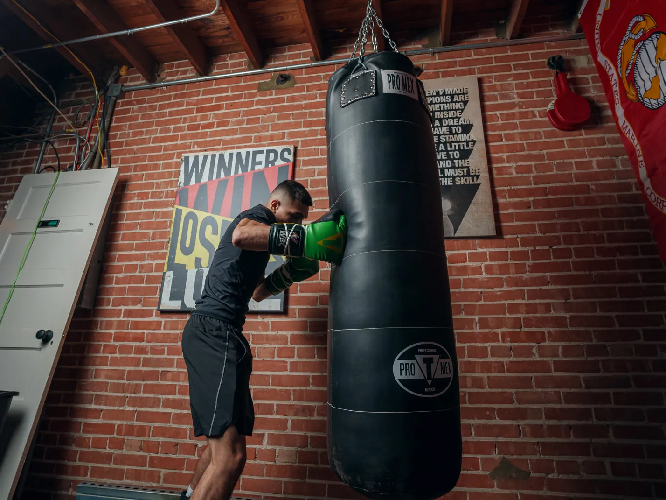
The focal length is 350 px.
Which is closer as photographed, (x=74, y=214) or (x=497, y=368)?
(x=497, y=368)

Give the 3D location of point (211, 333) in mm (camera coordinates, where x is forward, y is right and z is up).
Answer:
(1603, -550, -377)

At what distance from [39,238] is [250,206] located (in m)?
1.62

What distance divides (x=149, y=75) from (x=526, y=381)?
3653 millimetres

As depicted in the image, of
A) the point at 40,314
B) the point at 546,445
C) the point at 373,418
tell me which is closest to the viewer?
the point at 373,418

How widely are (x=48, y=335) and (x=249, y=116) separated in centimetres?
205

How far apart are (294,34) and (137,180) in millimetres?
1718

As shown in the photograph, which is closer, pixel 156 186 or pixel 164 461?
pixel 164 461

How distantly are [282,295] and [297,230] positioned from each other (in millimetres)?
1090

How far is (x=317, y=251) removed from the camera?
132cm

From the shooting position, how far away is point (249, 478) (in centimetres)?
209

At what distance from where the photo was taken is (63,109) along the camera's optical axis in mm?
3229

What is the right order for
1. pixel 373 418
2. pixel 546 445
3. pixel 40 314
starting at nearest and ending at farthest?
pixel 373 418 → pixel 546 445 → pixel 40 314

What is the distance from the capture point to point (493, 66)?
2.55 m

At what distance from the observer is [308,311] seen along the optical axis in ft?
7.59

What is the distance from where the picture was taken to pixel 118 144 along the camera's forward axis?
9.83 feet

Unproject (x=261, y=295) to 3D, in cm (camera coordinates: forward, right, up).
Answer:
(195, -39, -25)

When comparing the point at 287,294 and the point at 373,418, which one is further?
the point at 287,294

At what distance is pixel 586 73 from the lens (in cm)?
243

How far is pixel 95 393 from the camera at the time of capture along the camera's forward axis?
2460 millimetres

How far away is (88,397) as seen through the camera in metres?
2.46

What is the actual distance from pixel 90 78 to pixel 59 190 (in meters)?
1.18

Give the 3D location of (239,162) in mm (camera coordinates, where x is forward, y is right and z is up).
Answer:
(2666, -705, 658)
